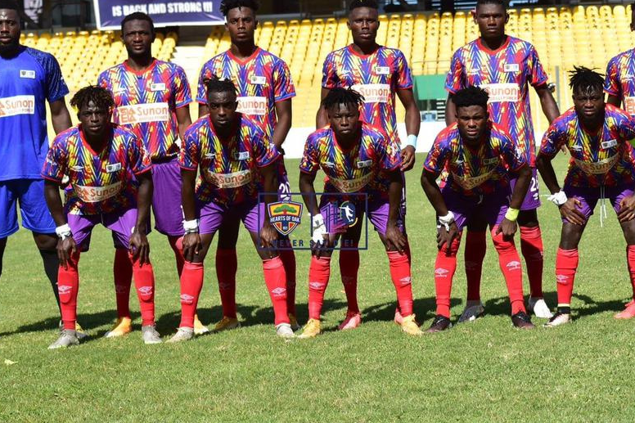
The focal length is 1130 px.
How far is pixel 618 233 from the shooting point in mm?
13154

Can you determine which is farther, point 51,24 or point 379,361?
point 51,24

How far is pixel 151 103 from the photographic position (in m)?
8.35

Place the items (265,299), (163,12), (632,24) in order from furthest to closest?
(163,12)
(265,299)
(632,24)

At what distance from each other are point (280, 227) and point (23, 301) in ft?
11.3

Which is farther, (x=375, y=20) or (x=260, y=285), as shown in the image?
(x=260, y=285)

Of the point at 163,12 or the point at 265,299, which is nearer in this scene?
the point at 265,299

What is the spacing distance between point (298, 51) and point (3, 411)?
32508 mm

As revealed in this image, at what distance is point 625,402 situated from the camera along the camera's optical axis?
219 inches

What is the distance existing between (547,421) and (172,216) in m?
3.94

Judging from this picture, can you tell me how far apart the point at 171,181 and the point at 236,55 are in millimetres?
1060

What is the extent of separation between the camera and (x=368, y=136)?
304 inches

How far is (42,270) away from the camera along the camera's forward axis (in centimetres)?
1236

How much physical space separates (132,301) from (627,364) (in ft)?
17.1

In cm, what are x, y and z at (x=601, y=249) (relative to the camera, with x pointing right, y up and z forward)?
(300, -41, 1187)

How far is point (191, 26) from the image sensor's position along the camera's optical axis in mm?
41194

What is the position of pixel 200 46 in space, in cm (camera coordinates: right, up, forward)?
(-421, 593, 4038)

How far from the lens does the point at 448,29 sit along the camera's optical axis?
38.2 m

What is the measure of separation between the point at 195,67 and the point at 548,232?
26986 millimetres

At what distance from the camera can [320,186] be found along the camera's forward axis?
21302mm

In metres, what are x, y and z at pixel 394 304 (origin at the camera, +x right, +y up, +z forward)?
(0.63, -0.76, 9.22)

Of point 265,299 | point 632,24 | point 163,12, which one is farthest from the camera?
point 163,12

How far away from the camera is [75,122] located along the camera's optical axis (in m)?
36.0
